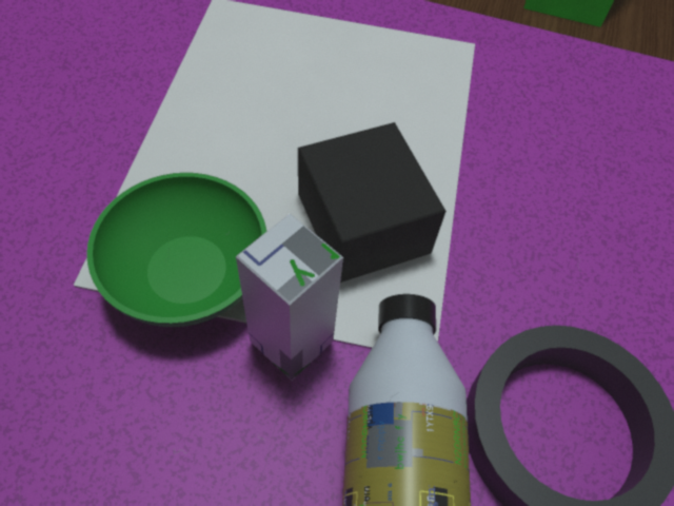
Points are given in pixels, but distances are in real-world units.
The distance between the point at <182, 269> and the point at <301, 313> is 11.4 cm.
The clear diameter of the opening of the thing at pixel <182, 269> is 8.9 cm.
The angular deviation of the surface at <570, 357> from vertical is 0 degrees.
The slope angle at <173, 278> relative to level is 0 degrees.
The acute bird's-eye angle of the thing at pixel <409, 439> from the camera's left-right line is 86 degrees.
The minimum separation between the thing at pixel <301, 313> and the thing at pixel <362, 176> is 2.8 cm.
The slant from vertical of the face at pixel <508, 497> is 0 degrees.
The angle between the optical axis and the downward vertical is 32 degrees.
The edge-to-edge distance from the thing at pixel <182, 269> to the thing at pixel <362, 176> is 3.2 cm.
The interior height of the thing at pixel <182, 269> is 2.9 cm.
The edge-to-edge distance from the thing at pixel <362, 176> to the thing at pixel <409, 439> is 3.3 cm.
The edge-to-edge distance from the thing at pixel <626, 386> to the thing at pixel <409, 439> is 0.7 cm.
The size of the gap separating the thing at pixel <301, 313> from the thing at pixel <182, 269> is 1.0 cm.
